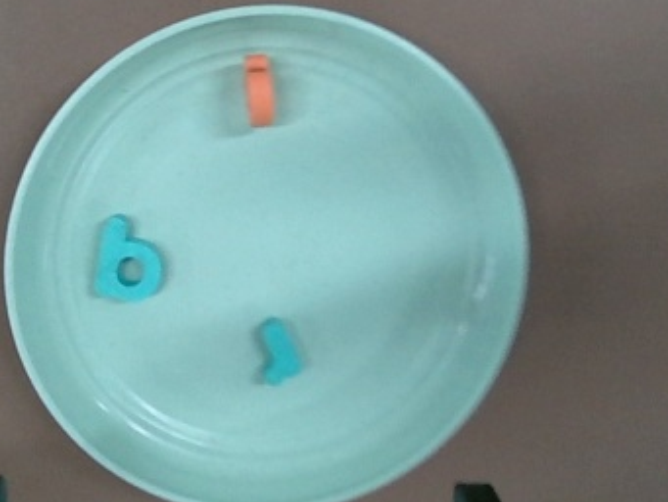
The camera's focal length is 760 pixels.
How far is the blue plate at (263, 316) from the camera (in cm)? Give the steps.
Real size ~ 19.8 cm
Edge pixels: (6, 260), (525, 260)
Apparent size = 525 - 6 = 519 px
Distance = focal length * real size / apparent size = 760 * 19.8 / 519 = 29.0 cm
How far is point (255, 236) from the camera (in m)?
0.304
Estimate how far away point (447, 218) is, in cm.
30.9
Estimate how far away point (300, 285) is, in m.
0.311
